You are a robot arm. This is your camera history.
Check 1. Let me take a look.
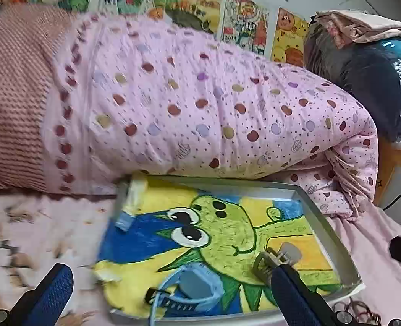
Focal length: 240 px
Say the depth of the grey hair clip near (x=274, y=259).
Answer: 0.260 meters
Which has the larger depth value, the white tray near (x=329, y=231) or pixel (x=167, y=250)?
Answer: The white tray near (x=329, y=231)
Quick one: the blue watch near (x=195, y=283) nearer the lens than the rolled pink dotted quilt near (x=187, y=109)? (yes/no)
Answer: Yes
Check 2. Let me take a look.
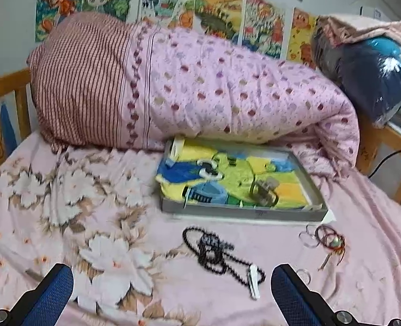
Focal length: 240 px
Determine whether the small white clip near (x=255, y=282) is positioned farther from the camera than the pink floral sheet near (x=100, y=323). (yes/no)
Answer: Yes
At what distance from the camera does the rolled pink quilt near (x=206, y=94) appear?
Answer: 0.541 meters
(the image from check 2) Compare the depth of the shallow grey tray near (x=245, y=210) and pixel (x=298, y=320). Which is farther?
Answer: The shallow grey tray near (x=245, y=210)
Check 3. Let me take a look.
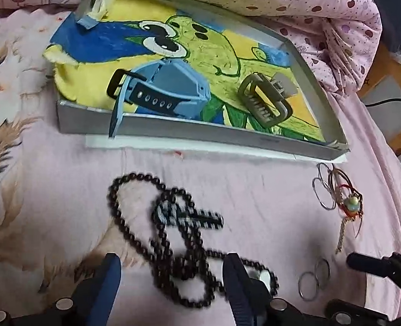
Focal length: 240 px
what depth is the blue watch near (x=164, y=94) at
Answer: 0.157 meters
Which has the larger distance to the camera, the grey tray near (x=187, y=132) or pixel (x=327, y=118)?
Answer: Pixel (x=327, y=118)
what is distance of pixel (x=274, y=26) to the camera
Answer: 0.385 meters
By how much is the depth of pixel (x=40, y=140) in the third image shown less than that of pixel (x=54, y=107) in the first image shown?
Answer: 0.135 meters
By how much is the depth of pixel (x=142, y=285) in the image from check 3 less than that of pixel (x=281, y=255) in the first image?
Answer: 0.143 meters
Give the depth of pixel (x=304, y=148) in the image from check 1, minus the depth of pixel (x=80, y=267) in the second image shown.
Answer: 0.123 meters
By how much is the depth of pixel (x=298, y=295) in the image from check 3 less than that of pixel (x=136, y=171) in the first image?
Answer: 0.180 meters
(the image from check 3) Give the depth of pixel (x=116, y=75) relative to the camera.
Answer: 0.142 meters
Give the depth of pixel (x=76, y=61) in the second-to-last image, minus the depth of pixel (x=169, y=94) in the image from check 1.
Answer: 0.139 meters
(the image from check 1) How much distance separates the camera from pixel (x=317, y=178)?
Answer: 0.492 meters
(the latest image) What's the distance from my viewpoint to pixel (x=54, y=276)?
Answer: 0.100 meters
